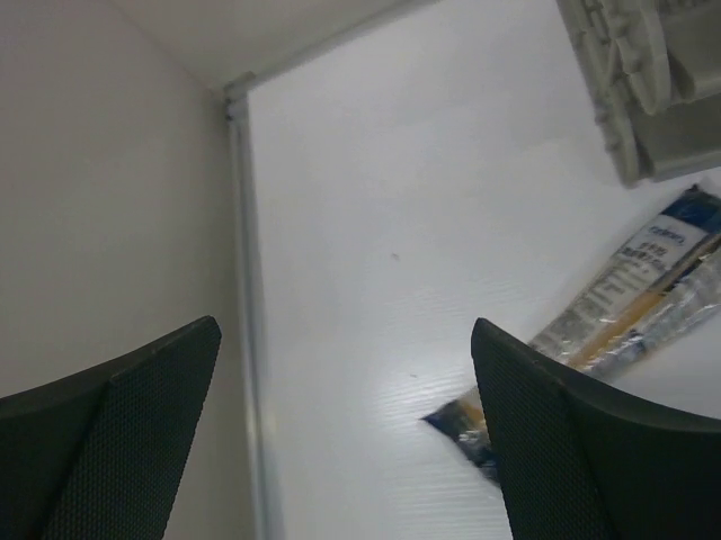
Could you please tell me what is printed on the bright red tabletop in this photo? The surface is white, not red.
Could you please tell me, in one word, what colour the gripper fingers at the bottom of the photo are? Black
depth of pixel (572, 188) approx. 38.2 cm
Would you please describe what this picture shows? Two dark gripper fingers reach over a white surface where a shiny plastic packet with dark blue ends lies, with part of a pale ridged object at the upper right and a pale wall or panel on the left.
